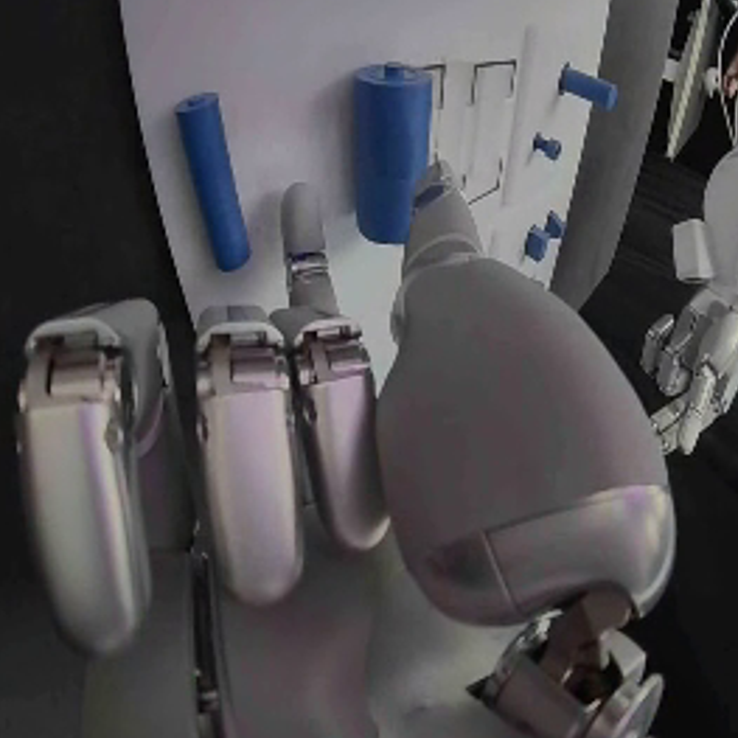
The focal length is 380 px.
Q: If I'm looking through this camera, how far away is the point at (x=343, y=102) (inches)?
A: Approximately 5.6 in.
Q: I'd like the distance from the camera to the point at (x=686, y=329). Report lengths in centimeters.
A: Approximately 30.8 cm.
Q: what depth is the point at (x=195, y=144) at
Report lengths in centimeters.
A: Approximately 10.2 cm.
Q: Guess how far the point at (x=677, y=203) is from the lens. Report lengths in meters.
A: Approximately 1.525 m.
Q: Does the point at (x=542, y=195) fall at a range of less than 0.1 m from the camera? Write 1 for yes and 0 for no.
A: 0
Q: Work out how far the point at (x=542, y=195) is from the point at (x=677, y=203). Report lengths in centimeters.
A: Approximately 203.8 cm.
